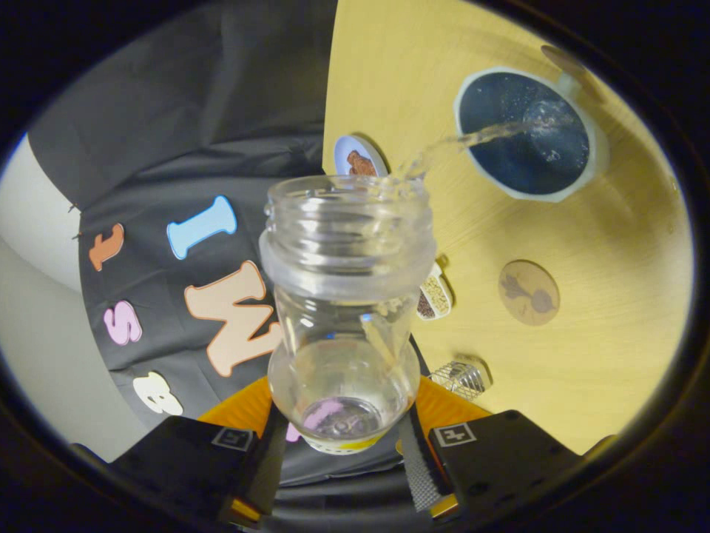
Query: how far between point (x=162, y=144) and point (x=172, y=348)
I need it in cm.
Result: 93.9 cm
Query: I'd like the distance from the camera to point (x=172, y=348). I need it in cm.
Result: 63.8 cm
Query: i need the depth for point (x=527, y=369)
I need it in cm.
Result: 24.7 cm
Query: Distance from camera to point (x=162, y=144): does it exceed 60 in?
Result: No
